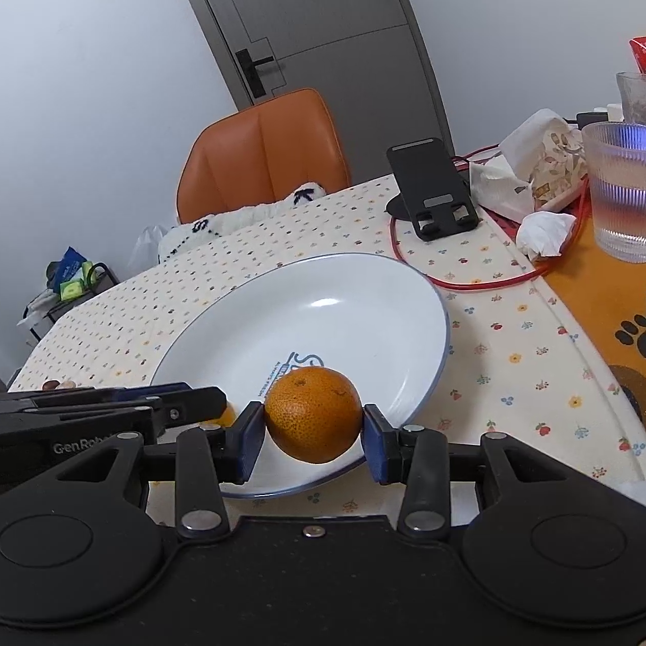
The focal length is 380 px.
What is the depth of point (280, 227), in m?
0.507
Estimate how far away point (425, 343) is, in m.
0.211
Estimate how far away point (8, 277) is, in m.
1.813
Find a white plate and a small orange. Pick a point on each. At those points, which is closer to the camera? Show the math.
White plate: pixel (366, 317), depth: about 26.8 cm
Small orange: pixel (312, 407), depth: about 12.7 cm
Depths: 12.7 < 26.8
Answer: small orange
